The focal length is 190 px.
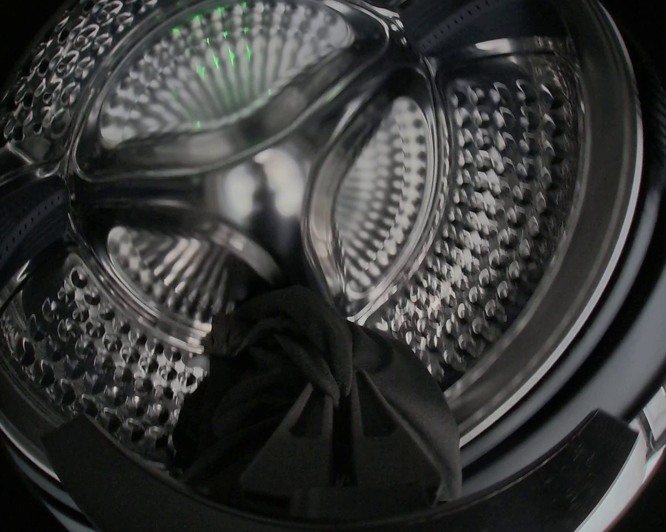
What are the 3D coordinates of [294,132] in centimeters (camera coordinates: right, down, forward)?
(-3.4, -11.6, 14.1)

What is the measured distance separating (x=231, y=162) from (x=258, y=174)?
0.027 m

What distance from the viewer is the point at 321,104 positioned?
13.3 centimetres

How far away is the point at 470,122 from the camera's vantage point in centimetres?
15.7

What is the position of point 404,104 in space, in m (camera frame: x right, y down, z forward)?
(0.082, -0.189, 0.168)

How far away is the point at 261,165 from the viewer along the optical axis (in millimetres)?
148

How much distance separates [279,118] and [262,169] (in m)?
0.047

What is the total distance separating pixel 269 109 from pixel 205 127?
0.185 ft

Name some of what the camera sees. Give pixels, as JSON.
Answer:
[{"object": "steel drum", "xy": [494, 207]}]

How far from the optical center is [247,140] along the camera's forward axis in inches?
5.26

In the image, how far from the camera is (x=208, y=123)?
0.380 feet

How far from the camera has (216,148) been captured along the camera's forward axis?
12.9 cm

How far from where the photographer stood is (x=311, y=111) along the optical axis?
5.30 inches

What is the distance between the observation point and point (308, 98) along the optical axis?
128 mm

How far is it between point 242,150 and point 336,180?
3.71 inches
